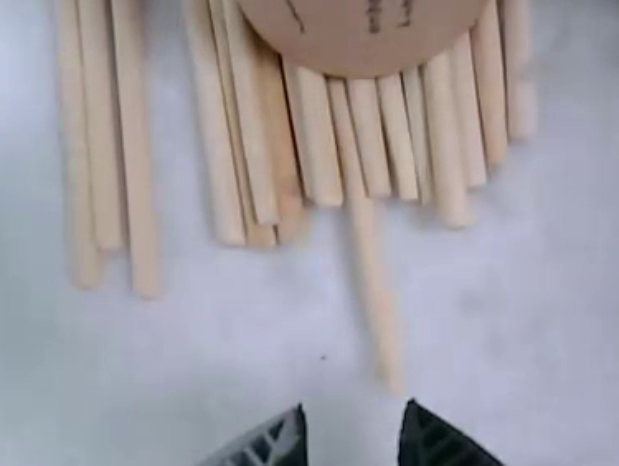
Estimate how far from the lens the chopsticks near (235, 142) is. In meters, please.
0.19 m, roughly.
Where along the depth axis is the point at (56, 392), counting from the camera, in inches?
It's 8 in away.
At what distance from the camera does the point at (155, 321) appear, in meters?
Somewhere near 0.20 m.
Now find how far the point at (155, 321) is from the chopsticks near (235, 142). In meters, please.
I'd say 0.05 m.
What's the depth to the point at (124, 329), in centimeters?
Approximately 20 cm.
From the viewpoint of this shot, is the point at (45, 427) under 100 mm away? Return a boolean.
False
